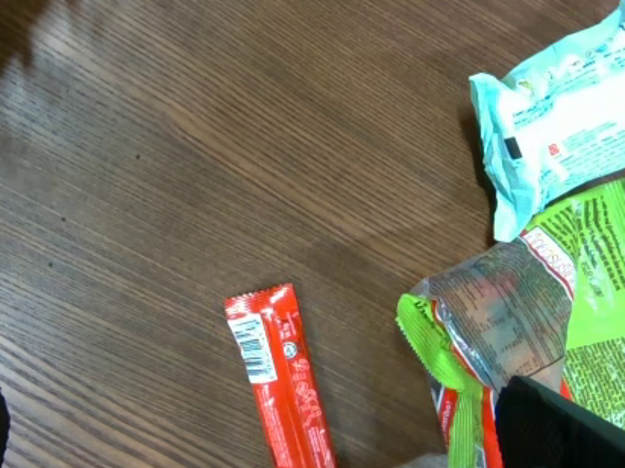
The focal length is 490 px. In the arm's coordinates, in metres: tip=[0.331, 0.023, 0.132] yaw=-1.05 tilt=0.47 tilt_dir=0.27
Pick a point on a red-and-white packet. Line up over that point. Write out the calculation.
Red-and-white packet: pixel (261, 312)
Going straight down, the gripper lands at: (214, 300)
Gap right in the image ≈ 0.023 m
Gap up in the image ≈ -0.005 m
Image right, in the arm's axes = (cos(yaw), sin(yaw)) = (cos(-1.05), sin(-1.05)) = (0.498, -0.867)
Image up, in the arm's axes = (-sin(yaw), cos(yaw)) = (0.867, 0.498)
Move = gap right × image right + gap up × image up = 0.023 × (0.498, -0.867) + (-0.005) × (0.867, 0.498) = (0.007, -0.022) m
Target = tip + move = (0.331, 0.023) + (0.007, -0.022) = (0.338, 0.001) m
Length of the move = √(0.007² + (-0.022)²) = 0.023 m
Lined up to begin with (within 0.02 m)? 0.023 ≥ 0.02, so no
